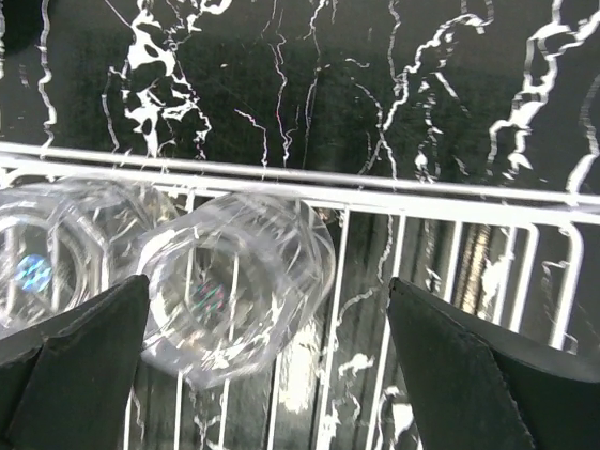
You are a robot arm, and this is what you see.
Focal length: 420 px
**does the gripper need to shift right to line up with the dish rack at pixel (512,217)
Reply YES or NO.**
YES

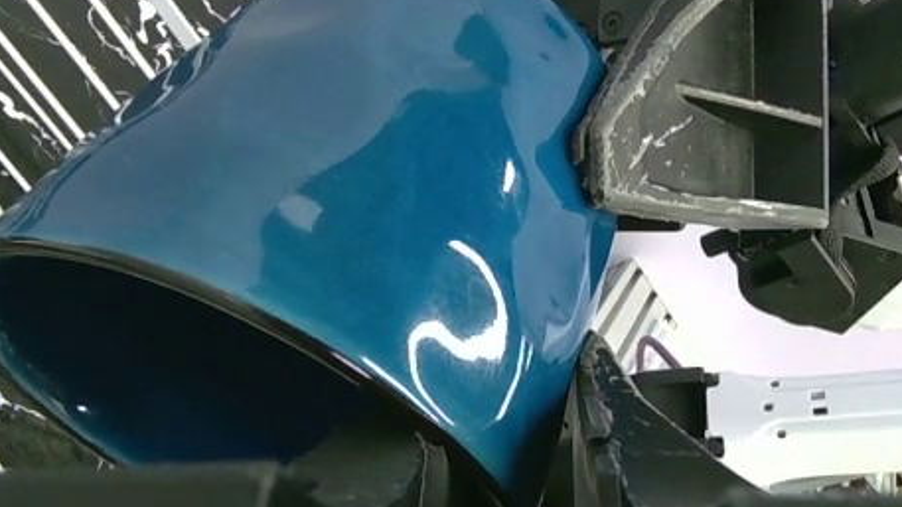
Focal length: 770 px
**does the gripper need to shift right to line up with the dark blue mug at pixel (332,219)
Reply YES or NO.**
NO

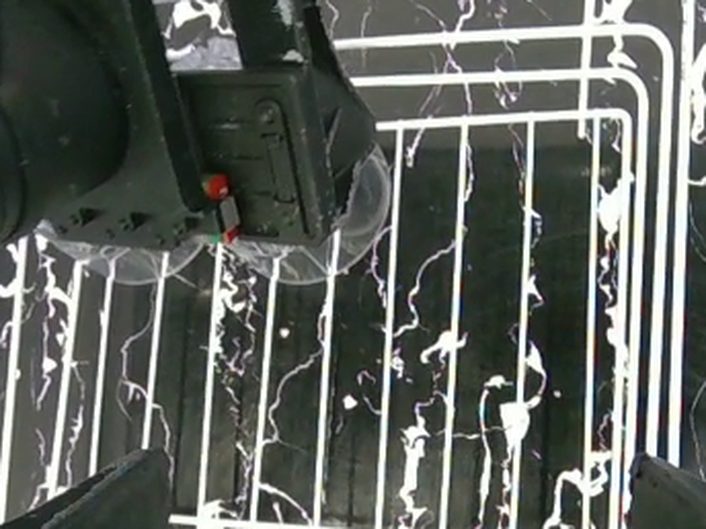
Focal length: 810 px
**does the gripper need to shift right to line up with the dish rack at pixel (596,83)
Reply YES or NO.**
YES

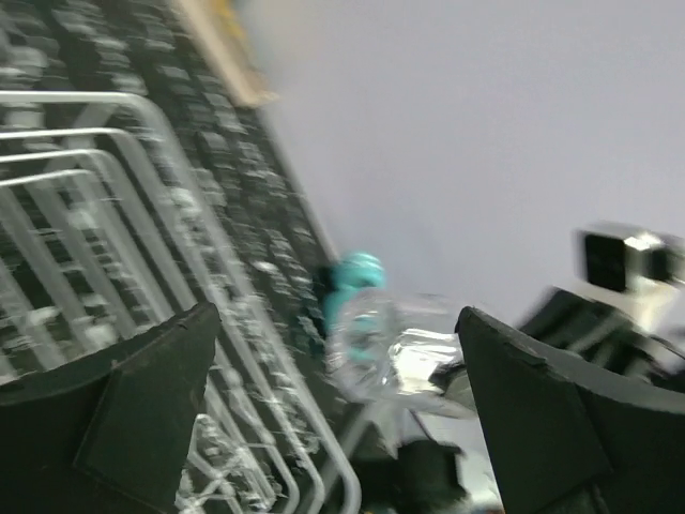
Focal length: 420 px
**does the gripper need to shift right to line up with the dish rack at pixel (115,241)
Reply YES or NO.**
NO

